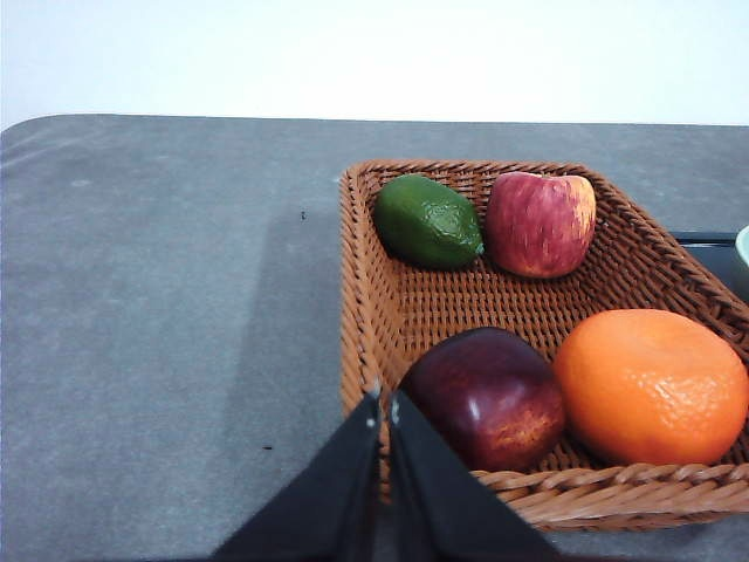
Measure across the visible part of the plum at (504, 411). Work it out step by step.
Real span ≈ 5.7 cm
Endpoints: (444, 341), (542, 456)
Span in pixels = √((542 − 444)² + (456 − 341)²) = 151 px
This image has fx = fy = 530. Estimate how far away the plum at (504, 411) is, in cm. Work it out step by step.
Distance = focal length × real span / span in pixels = 530 × 5.7 / 151 = 20.0 cm
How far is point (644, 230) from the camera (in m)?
0.33
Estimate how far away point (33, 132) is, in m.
0.61
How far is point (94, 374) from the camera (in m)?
0.29
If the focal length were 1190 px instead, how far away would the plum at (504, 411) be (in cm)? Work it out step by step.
Distance = focal length × real span / span in pixels = 1190 × 5.7 / 151 = 44.9 cm
